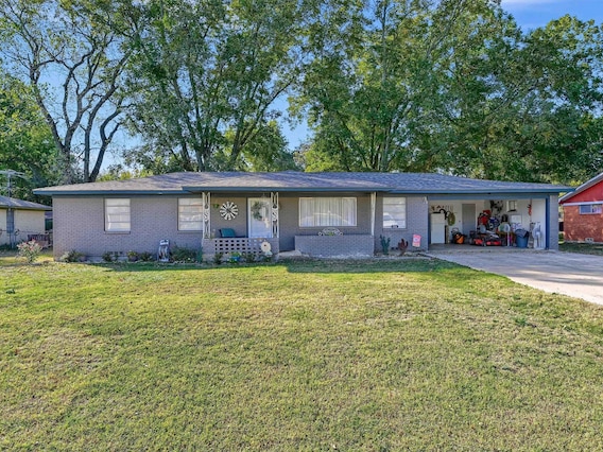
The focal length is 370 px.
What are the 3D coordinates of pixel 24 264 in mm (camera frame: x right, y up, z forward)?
(-7627, -1072, 10446)

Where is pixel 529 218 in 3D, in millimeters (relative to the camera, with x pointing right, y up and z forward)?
(8625, 299, 13761)

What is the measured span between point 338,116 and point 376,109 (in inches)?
88.1

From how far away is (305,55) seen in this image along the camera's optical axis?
21.1 metres

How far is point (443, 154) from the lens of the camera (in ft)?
68.8

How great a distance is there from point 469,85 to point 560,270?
1543 cm

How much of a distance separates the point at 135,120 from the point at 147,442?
20.8 meters

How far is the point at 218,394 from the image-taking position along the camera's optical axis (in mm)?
3184

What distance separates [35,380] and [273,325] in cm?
239

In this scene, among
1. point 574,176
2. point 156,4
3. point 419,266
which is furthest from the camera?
point 574,176

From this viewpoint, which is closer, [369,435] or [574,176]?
[369,435]

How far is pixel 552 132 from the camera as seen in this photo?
1891 centimetres

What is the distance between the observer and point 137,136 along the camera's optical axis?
2068 centimetres

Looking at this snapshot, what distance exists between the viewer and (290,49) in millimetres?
20685

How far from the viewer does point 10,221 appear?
56.4 feet

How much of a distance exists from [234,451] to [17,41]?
80.5ft

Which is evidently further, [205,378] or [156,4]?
[156,4]

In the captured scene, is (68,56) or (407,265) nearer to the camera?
(407,265)

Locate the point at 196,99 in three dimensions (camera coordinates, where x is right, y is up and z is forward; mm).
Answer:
(-5509, 6697, 19718)

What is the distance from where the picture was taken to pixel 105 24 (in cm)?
1903

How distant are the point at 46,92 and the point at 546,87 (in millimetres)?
27230

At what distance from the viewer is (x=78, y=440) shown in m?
2.67

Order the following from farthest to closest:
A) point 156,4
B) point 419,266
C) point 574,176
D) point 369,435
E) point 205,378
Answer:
point 574,176 → point 156,4 → point 419,266 → point 205,378 → point 369,435
